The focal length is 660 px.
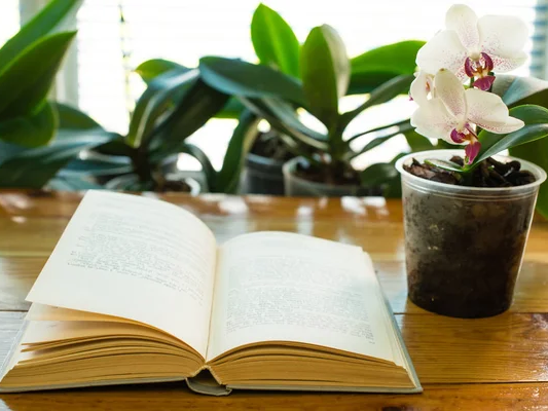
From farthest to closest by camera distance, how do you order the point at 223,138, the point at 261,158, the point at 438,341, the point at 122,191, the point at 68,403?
the point at 223,138 > the point at 261,158 > the point at 122,191 > the point at 438,341 > the point at 68,403

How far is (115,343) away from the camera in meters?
0.61

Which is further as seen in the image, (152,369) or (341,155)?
(341,155)

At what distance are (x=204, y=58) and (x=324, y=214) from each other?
40 centimetres

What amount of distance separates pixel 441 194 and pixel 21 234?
628 mm

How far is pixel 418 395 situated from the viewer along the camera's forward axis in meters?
0.63

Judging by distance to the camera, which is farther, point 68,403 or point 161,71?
point 161,71

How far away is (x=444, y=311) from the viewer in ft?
2.53

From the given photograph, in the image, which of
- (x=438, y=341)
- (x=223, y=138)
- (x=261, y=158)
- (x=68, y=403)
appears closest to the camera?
(x=68, y=403)

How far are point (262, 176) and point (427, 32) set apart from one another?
679mm

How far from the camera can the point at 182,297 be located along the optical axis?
2.22 ft

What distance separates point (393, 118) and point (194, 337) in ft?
5.12

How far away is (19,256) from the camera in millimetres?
916

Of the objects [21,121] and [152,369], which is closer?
[152,369]

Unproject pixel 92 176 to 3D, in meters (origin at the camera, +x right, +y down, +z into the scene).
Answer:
(-0.41, -0.07, 1.50)

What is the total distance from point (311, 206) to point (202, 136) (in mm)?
918

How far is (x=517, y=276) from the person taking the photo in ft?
2.70

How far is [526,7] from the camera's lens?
180cm

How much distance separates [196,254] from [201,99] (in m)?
0.59

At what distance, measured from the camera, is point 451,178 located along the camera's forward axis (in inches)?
29.0

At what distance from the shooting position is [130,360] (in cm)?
62

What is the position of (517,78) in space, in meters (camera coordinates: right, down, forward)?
(0.29, -0.15, 0.77)

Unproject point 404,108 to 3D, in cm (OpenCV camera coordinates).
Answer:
(40, -30, 203)
